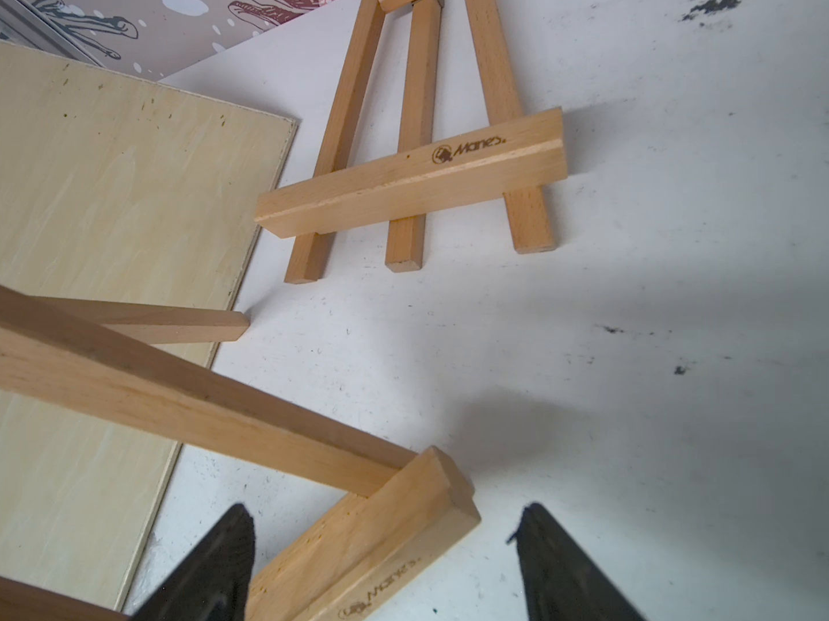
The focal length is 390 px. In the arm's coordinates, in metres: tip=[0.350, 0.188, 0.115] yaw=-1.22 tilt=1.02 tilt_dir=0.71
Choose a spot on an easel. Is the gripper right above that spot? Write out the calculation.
Easel: at (15, 348)
Going straight down, the gripper lands at: (499, 518)
Error right in the picture ≈ -0.061 m
Error up in the picture ≈ 0.033 m
Picture right, in the arm's axes = (cos(yaw), sin(yaw)) = (cos(-1.22), sin(-1.22)) = (0.344, -0.939)
Picture up, in the arm's axes = (-sin(yaw), cos(yaw)) = (0.939, 0.344)
Move = error right × picture right + error up × picture up = -0.061 × (0.344, -0.939) + 0.033 × (0.939, 0.344) = (0.010, 0.069) m
New position = tip + move = (0.350, 0.188) + (0.010, 0.069) = (0.360, 0.257) m
Distance to move = √(0.010² + 0.069²) = 0.070 m
Lined up (within 0.02 m)? 0.070 ≥ 0.02, so no
